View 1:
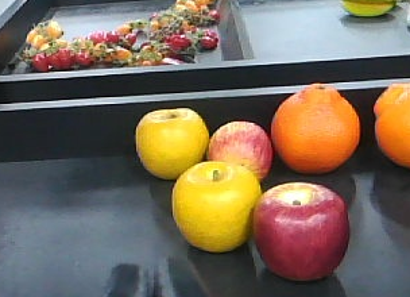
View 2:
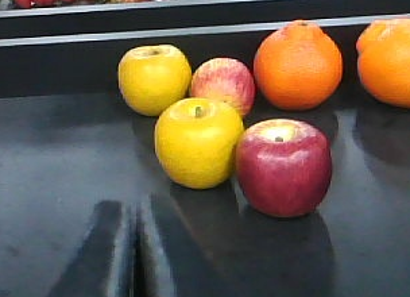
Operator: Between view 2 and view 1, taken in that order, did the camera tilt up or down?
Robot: up
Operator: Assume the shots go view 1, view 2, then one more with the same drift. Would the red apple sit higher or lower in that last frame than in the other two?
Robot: higher
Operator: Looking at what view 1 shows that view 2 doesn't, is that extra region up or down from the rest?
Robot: up
